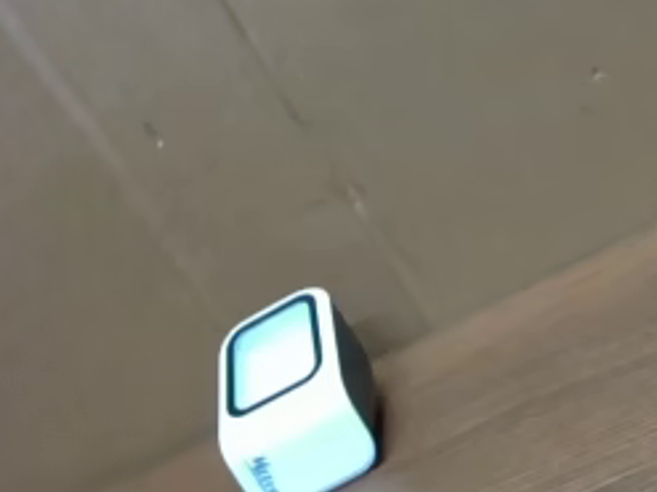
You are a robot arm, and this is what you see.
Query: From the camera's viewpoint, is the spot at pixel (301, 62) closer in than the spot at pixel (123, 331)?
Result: Yes
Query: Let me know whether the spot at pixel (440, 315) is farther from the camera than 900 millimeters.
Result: No
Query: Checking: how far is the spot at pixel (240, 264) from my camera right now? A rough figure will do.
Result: Approximately 681 millimeters
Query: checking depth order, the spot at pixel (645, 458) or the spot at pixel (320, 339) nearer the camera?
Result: The spot at pixel (645, 458)
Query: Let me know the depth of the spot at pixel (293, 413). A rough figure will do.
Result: Approximately 524 millimeters
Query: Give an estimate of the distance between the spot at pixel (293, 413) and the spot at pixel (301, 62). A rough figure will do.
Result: Approximately 243 millimeters
